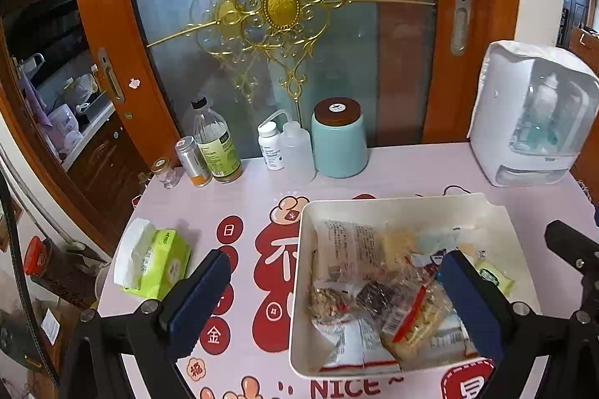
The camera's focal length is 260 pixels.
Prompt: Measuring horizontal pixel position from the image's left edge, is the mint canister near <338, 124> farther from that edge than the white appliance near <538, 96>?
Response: No

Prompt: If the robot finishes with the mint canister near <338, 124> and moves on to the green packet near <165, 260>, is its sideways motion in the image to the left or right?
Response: Left

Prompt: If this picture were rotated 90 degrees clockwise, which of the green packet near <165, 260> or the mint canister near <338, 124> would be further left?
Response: The green packet

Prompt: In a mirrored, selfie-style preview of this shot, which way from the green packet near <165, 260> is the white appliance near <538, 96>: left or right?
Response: Left

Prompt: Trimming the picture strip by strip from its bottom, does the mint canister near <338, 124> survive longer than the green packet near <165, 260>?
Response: Yes

